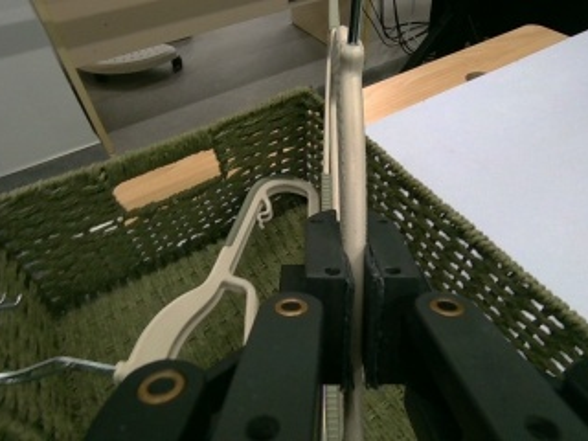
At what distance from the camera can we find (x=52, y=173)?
4.343ft

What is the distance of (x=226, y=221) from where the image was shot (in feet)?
1.22

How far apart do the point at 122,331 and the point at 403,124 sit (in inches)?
15.16

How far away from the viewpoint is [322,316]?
0.230 ft

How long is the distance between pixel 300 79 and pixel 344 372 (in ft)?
5.73

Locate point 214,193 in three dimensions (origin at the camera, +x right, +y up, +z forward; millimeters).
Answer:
(-68, 23, 341)

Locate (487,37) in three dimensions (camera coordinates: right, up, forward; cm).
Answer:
(71.9, 67.7, 144.2)

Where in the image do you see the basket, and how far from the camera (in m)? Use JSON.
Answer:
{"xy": [486, 276], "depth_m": 0.226}

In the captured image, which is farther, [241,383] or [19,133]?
[19,133]

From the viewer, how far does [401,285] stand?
78mm

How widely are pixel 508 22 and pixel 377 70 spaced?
54.5 centimetres

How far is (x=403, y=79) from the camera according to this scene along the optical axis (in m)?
0.60

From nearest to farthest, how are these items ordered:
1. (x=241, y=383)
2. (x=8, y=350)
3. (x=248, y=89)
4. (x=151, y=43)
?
1. (x=241, y=383)
2. (x=8, y=350)
3. (x=151, y=43)
4. (x=248, y=89)

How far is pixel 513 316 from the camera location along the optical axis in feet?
0.72

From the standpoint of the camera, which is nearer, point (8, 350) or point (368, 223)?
point (368, 223)

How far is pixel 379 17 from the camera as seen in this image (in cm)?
179.6

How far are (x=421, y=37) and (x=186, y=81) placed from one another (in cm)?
112.0

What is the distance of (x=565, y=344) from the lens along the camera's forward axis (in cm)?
19.6
